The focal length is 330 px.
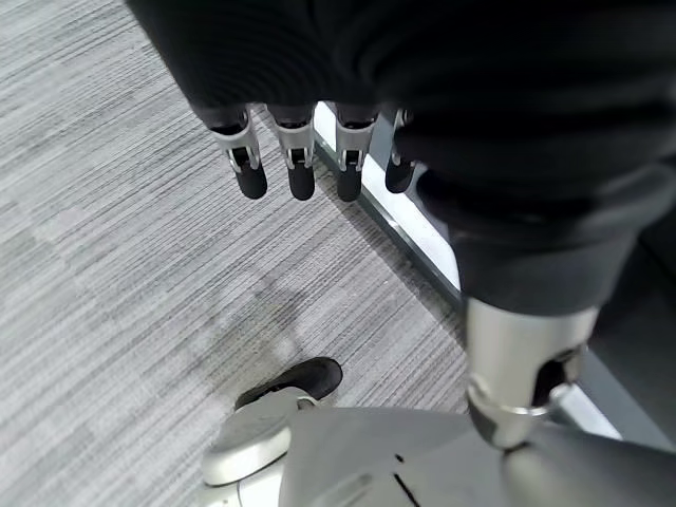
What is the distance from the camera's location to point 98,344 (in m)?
0.540

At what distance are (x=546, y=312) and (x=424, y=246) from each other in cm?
43.7

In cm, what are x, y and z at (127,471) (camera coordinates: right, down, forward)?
(-34.1, 31.3, 51.1)

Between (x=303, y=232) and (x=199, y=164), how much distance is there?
0.234 m

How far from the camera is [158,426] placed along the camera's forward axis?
531 mm

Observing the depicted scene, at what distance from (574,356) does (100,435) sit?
2.181 ft

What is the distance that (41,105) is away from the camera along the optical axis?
60.3cm

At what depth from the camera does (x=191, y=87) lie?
0.253 feet

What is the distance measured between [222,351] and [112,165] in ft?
1.297

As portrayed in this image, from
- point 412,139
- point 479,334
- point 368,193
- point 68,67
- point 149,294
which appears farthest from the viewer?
point 68,67

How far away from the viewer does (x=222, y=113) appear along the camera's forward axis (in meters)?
0.097

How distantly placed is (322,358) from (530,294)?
1.783 ft

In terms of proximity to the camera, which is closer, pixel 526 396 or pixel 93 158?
pixel 526 396

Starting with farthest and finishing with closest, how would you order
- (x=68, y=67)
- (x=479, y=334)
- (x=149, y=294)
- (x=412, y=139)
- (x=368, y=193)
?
(x=68, y=67) > (x=149, y=294) > (x=368, y=193) > (x=479, y=334) > (x=412, y=139)

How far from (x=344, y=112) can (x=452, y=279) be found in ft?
1.399

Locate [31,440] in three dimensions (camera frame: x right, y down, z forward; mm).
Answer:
(-487, 263, 500)

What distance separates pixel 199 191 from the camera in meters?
0.612

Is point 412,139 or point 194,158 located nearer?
point 412,139

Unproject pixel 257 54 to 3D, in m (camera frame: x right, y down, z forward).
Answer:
(-0.017, -0.043, 0.065)

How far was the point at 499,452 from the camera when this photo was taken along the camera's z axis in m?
0.117

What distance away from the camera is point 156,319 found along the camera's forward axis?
562 mm

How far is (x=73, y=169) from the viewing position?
589 mm

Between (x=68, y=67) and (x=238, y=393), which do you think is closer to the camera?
(x=238, y=393)
